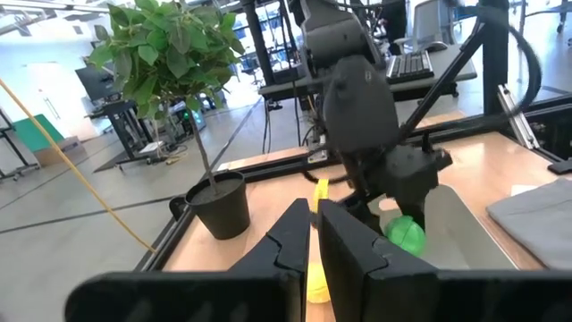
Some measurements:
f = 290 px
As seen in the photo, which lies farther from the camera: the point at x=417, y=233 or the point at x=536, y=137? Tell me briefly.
The point at x=536, y=137 is deeper.
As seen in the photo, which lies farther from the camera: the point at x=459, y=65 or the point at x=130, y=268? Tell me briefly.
The point at x=130, y=268 is deeper.
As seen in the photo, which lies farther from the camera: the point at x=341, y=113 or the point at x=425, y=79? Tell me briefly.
The point at x=425, y=79 is deeper.
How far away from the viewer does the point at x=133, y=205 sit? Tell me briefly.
It's 3.102 metres away.
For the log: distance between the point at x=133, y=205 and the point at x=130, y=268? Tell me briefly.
The distance is about 1.186 metres.
